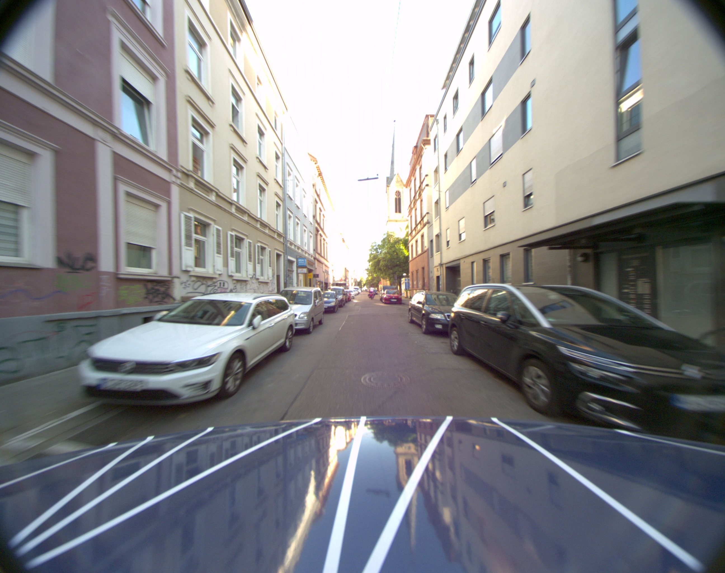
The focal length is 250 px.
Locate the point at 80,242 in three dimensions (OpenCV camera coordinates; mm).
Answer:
(-5646, -920, 5068)

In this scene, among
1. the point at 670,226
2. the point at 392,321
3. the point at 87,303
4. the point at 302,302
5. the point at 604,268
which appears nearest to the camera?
the point at 670,226

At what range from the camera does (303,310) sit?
8955 millimetres

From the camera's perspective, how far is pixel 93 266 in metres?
5.31

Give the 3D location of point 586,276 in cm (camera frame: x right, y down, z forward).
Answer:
(618, -35, 707)

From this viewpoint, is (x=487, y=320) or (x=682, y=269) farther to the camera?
(x=682, y=269)

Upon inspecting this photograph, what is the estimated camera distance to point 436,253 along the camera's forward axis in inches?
868

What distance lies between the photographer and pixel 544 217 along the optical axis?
8685mm

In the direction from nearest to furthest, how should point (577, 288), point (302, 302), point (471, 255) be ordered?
point (577, 288), point (302, 302), point (471, 255)

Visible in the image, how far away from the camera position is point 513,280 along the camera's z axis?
10.5 m

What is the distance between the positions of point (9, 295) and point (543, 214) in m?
13.0

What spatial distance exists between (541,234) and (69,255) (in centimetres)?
1256

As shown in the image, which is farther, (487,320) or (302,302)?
(302,302)

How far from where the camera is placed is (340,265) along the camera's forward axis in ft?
197

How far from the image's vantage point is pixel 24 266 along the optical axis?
4290 mm

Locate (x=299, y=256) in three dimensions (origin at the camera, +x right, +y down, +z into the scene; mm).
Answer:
(-5498, -2856, 21915)

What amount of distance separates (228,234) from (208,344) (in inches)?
326

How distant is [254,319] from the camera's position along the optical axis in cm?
499

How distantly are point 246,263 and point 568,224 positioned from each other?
1262 cm

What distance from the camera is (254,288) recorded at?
1292cm

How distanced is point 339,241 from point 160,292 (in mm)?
53824

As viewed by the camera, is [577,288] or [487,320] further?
[577,288]

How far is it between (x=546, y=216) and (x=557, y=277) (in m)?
2.13
